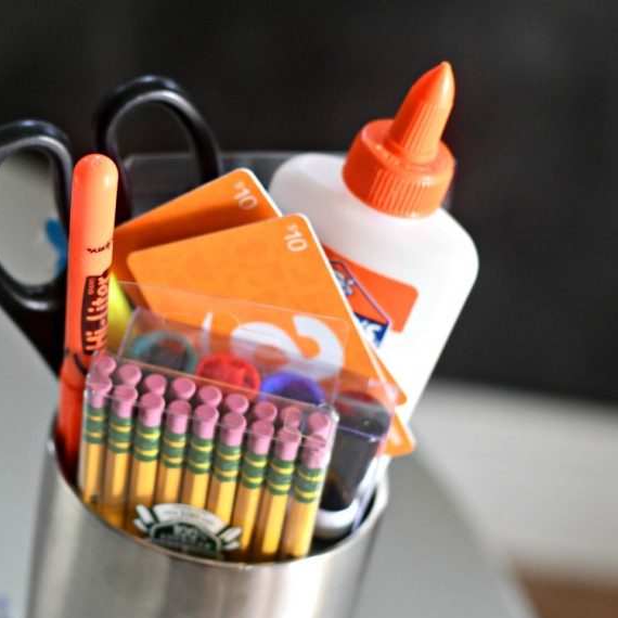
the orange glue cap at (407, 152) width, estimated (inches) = 1.1
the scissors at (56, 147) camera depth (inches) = 18.5
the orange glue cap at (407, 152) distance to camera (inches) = 18.8
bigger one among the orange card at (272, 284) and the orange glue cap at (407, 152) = orange card
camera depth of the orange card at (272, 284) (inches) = 18.5
